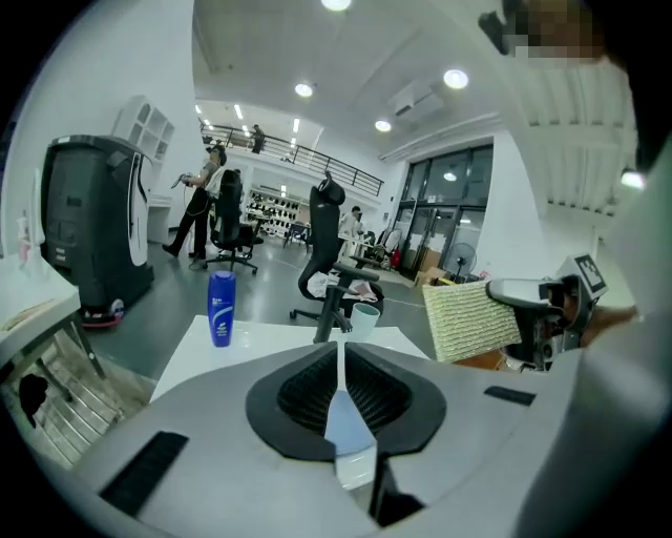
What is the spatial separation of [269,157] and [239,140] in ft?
4.291

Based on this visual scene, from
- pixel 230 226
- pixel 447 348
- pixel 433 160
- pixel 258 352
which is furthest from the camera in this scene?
pixel 433 160

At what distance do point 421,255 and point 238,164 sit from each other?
249.60 inches

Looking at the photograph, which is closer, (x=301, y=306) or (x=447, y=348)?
(x=447, y=348)

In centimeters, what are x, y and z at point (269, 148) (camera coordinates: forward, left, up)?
(449.6, 246.4, 412.3)

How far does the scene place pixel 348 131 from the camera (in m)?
4.731

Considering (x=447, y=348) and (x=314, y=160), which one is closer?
(x=447, y=348)

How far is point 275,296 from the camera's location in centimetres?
157.1

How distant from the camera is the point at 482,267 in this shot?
101.46 inches

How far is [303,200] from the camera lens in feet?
17.850

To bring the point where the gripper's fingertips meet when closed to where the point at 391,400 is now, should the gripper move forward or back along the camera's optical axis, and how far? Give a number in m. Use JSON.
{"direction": "back", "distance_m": 0.044}

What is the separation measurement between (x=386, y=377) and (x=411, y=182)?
21.515 feet

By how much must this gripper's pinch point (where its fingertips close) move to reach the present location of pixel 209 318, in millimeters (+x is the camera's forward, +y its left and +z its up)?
(158, 281, -55)

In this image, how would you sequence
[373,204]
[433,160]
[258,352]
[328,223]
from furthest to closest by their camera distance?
[373,204], [433,160], [328,223], [258,352]

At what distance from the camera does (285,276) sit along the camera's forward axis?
2156 millimetres

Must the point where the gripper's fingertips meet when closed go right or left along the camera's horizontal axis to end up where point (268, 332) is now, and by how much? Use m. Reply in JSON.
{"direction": "left", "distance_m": 0.205}

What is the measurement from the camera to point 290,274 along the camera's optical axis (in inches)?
90.37

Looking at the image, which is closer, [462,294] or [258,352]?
[462,294]

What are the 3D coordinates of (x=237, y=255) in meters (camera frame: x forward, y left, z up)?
(1.846, 1.326, 0.146)

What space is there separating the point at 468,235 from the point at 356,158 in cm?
472.9

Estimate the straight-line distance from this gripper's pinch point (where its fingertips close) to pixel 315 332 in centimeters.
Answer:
39.3

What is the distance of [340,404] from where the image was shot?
0.892 feet

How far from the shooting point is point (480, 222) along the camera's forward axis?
293.7 cm

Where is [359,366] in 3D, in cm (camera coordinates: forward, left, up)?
(9.0, -1.2, -6.3)

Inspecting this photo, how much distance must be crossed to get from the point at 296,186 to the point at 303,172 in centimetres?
54.2

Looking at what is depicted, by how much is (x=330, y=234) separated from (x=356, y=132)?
596.5 cm

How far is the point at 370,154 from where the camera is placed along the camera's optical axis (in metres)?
5.426
